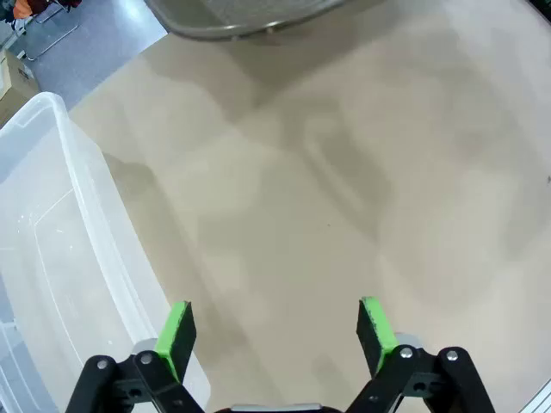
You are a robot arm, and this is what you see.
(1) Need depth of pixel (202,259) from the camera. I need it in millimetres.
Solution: That's 270 millimetres.
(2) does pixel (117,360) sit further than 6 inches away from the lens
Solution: Yep.
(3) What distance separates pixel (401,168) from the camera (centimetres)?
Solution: 26.4 centimetres or so.
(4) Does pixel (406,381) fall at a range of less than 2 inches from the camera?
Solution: Nope.
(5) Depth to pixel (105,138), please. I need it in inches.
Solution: 12.1 inches from the camera.
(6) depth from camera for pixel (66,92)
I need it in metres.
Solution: That's 1.416 metres.
